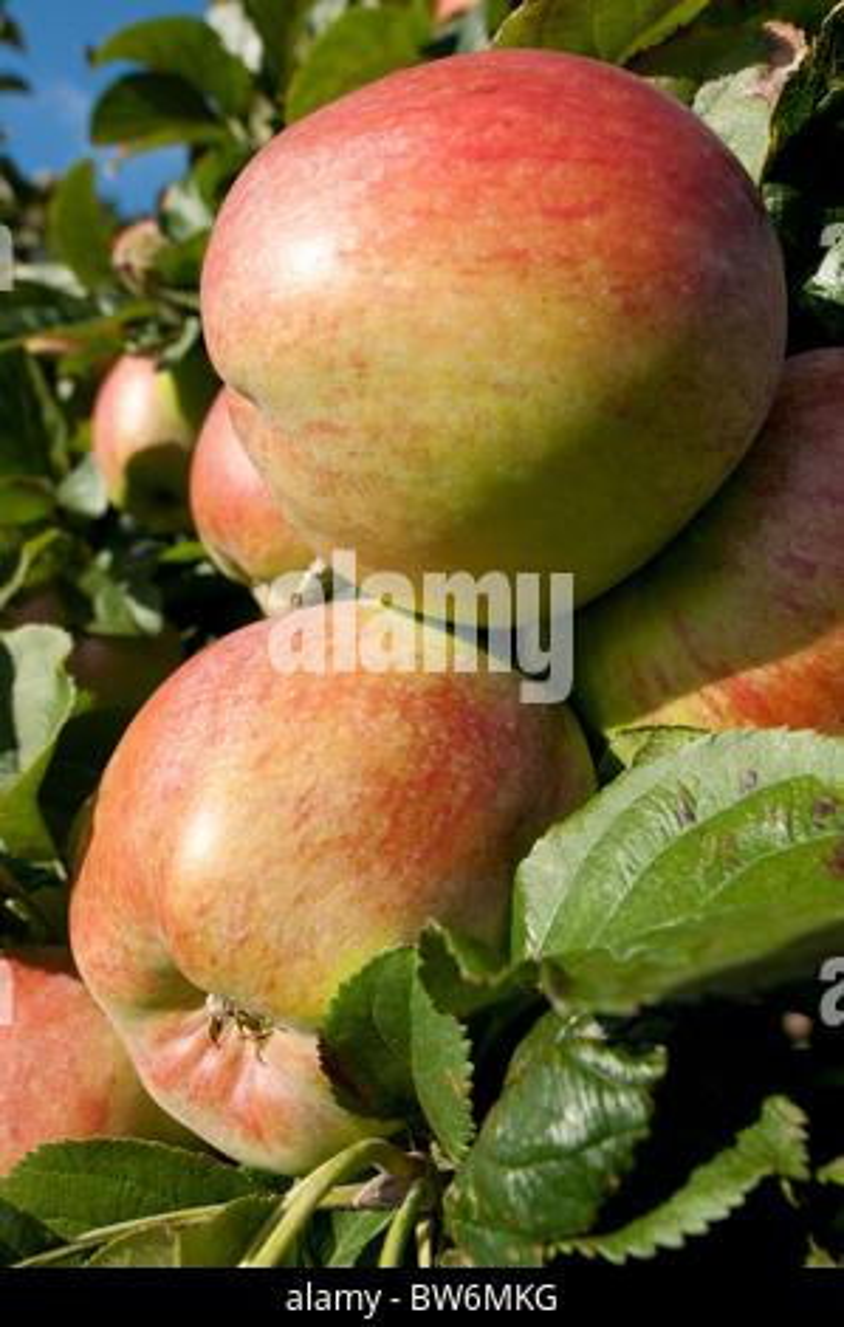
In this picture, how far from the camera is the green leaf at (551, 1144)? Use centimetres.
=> Roughly 22 centimetres.
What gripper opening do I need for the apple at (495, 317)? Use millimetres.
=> Probably around 84 millimetres.
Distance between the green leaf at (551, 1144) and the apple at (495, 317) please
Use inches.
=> About 5 inches, straight-line.
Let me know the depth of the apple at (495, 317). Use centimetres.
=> It's 25 centimetres away.
